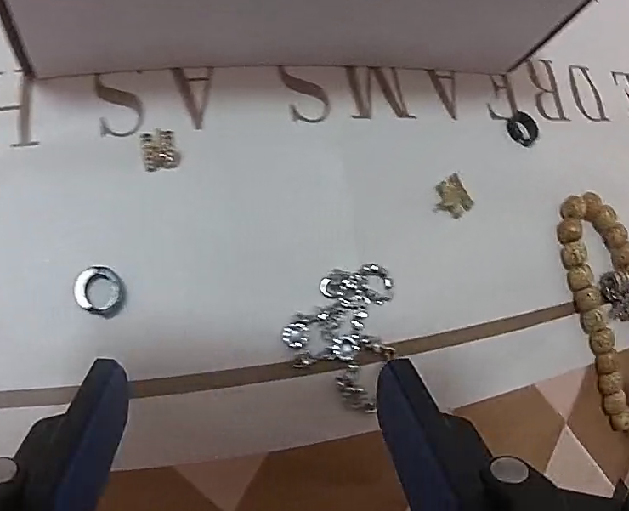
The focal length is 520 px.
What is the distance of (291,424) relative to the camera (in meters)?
0.142

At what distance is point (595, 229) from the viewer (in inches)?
7.43

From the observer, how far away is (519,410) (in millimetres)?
163

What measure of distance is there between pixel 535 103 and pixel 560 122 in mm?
14

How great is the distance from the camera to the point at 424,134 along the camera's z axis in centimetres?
17.3

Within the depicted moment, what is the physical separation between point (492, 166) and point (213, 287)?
0.107m

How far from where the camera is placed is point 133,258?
0.139 metres

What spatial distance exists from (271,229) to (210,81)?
0.169 feet

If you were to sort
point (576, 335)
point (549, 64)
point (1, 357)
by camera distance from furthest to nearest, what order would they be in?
1. point (549, 64)
2. point (576, 335)
3. point (1, 357)

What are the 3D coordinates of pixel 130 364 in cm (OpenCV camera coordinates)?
(-4.9, 3.0, 13.3)

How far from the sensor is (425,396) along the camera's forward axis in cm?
10.5

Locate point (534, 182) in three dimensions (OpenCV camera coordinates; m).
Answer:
(0.083, -0.026, 0.183)

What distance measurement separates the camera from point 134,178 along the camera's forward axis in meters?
0.143

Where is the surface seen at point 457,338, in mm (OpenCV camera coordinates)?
(46, 27, 162)

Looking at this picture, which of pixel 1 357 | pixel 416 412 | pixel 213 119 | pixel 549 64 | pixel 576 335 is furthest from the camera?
pixel 549 64

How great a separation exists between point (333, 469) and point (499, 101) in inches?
5.66

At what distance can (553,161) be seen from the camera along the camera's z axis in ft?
0.619

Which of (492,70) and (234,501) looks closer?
(234,501)

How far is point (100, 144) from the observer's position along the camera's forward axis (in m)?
0.142

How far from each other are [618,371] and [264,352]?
0.460ft

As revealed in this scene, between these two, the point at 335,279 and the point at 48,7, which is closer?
the point at 48,7

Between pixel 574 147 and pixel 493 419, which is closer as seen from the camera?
pixel 493 419

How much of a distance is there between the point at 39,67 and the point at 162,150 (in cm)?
4.7
